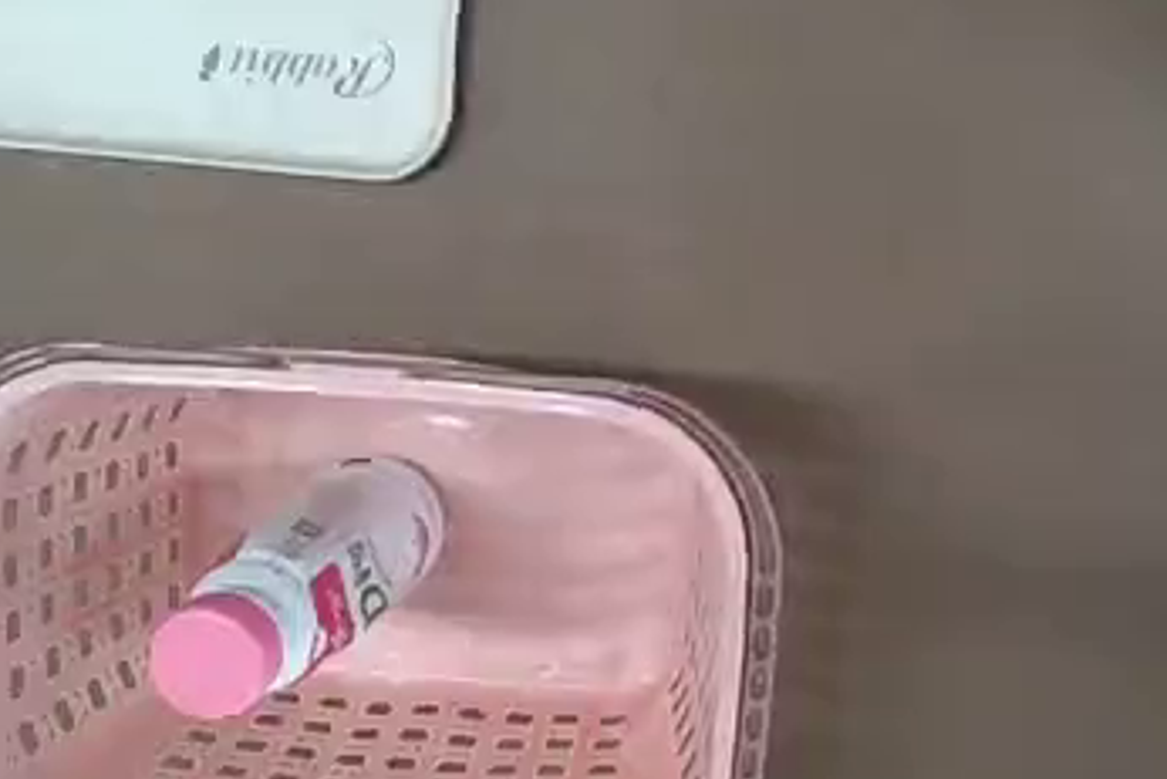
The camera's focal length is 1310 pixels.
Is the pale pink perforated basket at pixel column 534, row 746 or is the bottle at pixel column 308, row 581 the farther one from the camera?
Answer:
Comparing the bottle at pixel column 308, row 581 and the pale pink perforated basket at pixel column 534, row 746, the more distant object is the pale pink perforated basket.
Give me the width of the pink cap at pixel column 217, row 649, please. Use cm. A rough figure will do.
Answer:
The pink cap at pixel column 217, row 649 measures 4 cm across.
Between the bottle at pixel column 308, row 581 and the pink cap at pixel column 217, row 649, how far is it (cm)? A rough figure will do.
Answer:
The segment joining the pink cap at pixel column 217, row 649 and the bottle at pixel column 308, row 581 has a length of 5 cm.
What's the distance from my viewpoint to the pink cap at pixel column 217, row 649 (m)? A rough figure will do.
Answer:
From where the picture was taken, the pink cap at pixel column 217, row 649 is about 0.42 m away.
